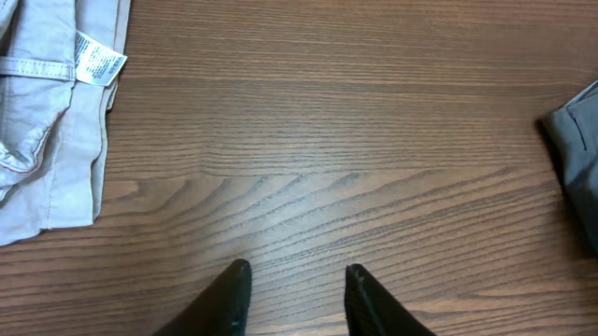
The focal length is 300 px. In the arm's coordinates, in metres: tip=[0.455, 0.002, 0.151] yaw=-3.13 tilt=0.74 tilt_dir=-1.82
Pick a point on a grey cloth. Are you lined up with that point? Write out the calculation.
Grey cloth: pixel (572, 124)
Where the gripper would land if lowered straight down: (253, 257)
Gap right in the picture ≈ 0.329 m
Gap up in the picture ≈ 0.138 m
Picture right, in the arm's axes = (cos(yaw), sin(yaw)) = (cos(-3.13), sin(-3.13)) = (-1.000, -0.012)
Picture up, in the arm's axes = (-sin(yaw), cos(yaw)) = (0.012, -1.000)
Move = gap right × picture right + gap up × picture up = 0.329 × (-1.000, -0.012) + 0.138 × (0.012, -1.000) = (-0.327, -0.142) m
Target = tip + move = (0.455, 0.002) + (-0.327, -0.142) = (0.128, -0.140) m
Length of the move = √((-0.327)² + (-0.142)²) = 0.357 m
Lined up (within 0.02 m)? 0.357 ≥ 0.02, so no
